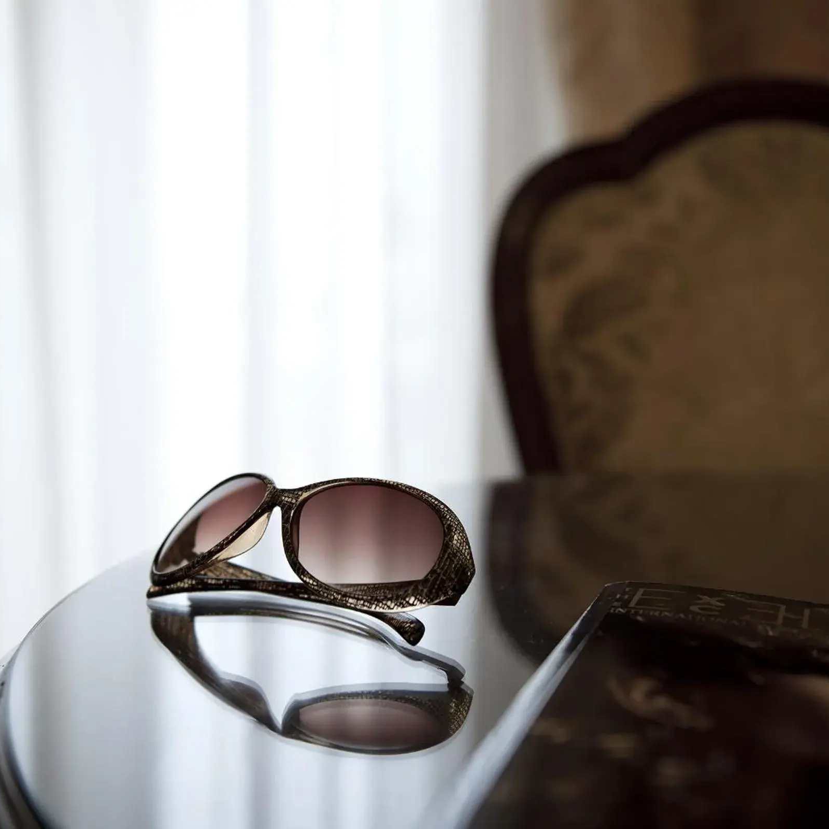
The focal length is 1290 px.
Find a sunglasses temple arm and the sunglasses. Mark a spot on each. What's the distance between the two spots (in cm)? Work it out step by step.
Sunglasses temple arm: at (281, 589), depth ≈ 51.6 cm
Sunglasses: at (323, 547), depth ≈ 52.2 cm
Offset across the image ≈ 2.3 cm
Depth offset = 52.2 - 51.6 = 0.6 cm
Straight-line distance = sqrt(offset across the image^2 + depth offset^2) = sqrt(2.3^2 + 0.6^2) = 2.4 cm
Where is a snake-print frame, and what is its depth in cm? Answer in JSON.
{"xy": [311, 587], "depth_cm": 50.8}
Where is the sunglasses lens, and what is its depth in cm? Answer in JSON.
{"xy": [367, 536], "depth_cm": 52.3}
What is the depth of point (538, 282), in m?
1.086
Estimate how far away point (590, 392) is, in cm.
109.6
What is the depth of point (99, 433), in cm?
133.3
